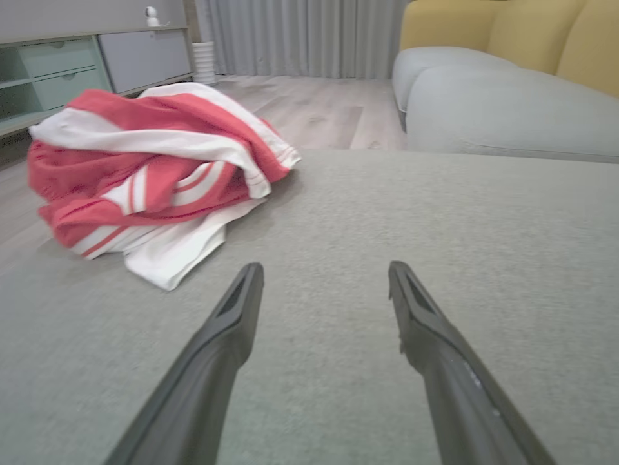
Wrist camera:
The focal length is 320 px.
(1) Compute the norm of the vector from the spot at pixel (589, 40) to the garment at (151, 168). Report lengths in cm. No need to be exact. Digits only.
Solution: 159
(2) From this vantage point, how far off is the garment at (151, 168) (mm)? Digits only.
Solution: 246
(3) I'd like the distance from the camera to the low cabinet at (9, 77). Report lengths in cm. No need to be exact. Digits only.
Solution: 149
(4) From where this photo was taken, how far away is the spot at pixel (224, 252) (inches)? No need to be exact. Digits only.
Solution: 9
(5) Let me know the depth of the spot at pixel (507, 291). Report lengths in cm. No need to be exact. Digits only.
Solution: 18
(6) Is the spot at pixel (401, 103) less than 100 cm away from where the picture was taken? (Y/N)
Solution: N
